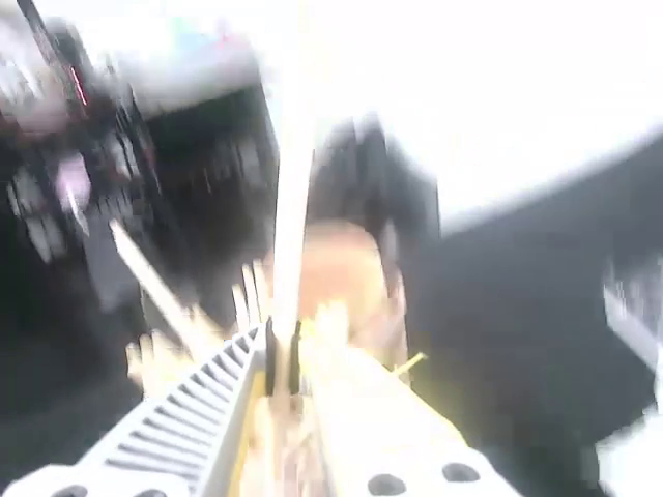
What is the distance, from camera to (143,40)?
4.166 ft

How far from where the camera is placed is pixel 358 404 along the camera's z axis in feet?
0.304

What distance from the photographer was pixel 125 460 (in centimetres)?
7.4

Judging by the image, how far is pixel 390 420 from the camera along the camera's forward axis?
0.087 meters

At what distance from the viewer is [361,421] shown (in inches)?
3.44

